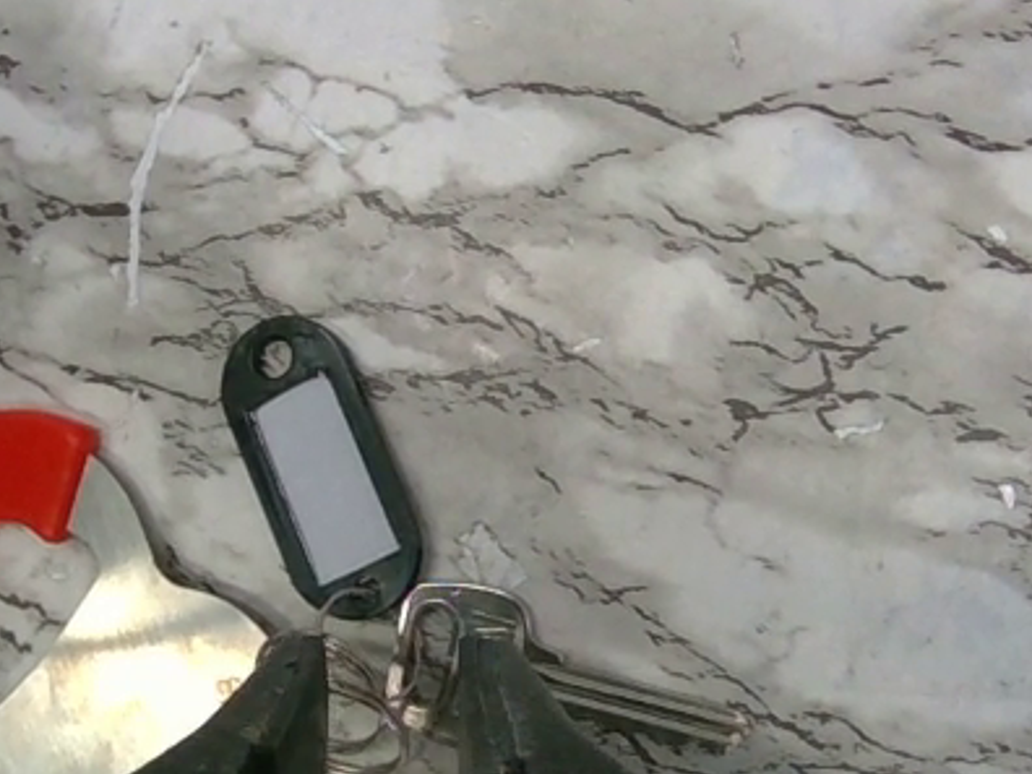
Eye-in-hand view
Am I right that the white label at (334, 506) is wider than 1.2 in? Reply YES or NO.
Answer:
NO.
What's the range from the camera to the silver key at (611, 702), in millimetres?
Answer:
165 mm.
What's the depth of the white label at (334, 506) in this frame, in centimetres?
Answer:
17.3 cm.
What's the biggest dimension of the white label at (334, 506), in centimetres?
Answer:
3.0 cm.
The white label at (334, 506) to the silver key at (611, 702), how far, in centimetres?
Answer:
5.1 cm.
